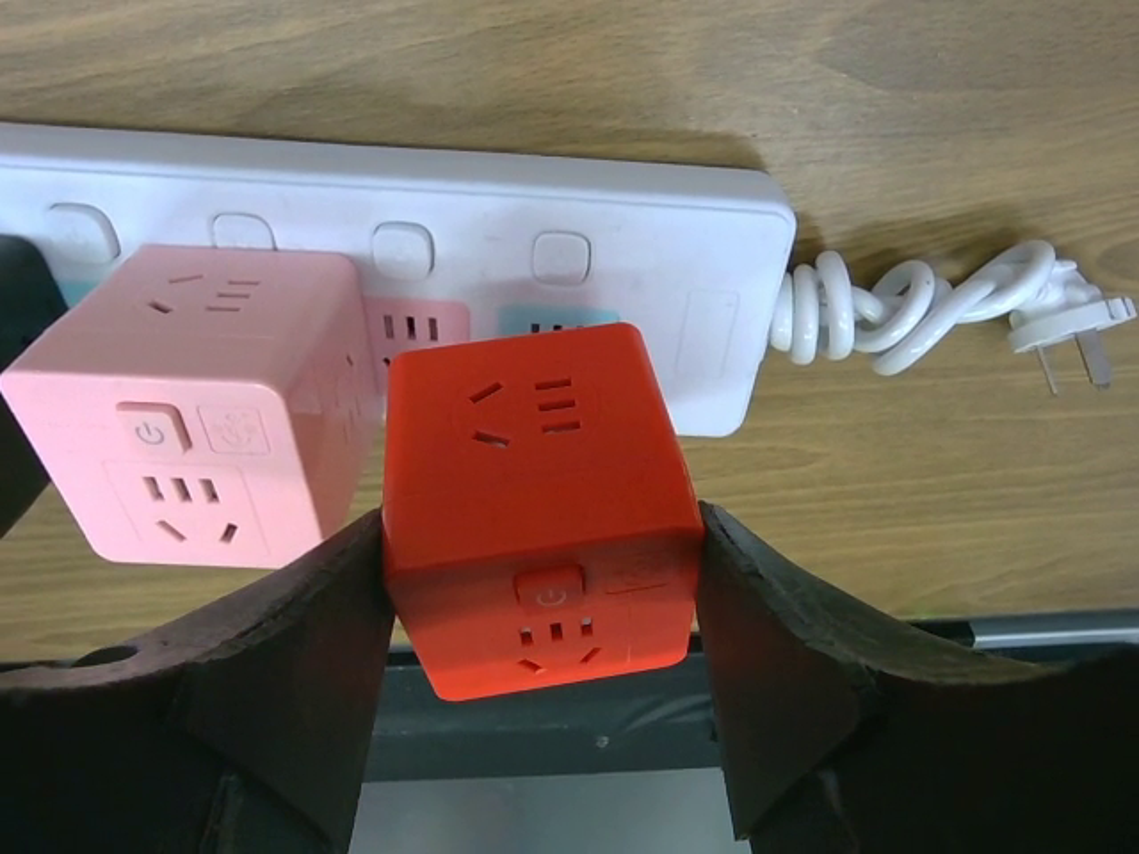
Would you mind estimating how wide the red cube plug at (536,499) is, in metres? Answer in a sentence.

The estimated width of the red cube plug at (536,499) is 0.057 metres.

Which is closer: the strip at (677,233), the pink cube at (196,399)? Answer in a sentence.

Between the strip at (677,233) and the pink cube at (196,399), the one more in the foreground is the pink cube.

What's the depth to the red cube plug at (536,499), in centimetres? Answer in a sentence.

Relative to the camera, the red cube plug at (536,499) sits at a depth of 13.0 centimetres.

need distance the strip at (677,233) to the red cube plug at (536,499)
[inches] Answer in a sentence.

The estimated distance from the red cube plug at (536,499) to the strip at (677,233) is 3.6 inches.

